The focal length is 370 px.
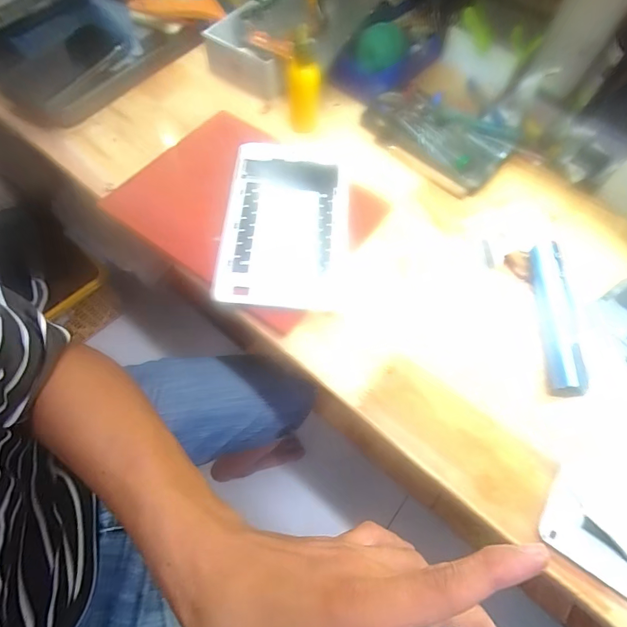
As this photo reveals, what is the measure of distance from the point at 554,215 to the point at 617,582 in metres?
0.342

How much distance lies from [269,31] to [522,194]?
0.355 m

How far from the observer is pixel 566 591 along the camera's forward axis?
268 millimetres

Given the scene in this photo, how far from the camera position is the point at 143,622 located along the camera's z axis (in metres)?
0.395

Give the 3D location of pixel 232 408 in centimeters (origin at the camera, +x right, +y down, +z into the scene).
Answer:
(-11.4, 13.4, 52.9)

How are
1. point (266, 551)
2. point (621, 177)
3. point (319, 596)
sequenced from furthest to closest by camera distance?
point (621, 177) → point (266, 551) → point (319, 596)

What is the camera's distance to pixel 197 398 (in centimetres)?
51.4

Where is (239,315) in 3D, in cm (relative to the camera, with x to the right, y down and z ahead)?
(-6.8, 0.2, 34.7)

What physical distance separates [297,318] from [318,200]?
137mm

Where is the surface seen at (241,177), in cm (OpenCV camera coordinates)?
(-7.7, -14.7, 40.6)

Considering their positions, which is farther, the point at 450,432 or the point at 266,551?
the point at 450,432

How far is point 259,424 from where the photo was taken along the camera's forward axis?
563 mm

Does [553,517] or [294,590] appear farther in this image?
[553,517]

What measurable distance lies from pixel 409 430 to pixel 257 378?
298 millimetres

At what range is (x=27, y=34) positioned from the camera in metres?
0.442

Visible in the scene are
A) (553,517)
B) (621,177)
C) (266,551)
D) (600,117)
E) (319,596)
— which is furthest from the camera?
(600,117)

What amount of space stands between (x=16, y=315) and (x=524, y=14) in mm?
582

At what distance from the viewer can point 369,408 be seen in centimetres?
32.1

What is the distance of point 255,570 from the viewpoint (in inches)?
7.02

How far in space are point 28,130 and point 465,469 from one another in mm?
562

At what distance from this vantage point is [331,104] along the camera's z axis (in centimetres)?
45.9

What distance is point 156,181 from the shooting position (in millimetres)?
402
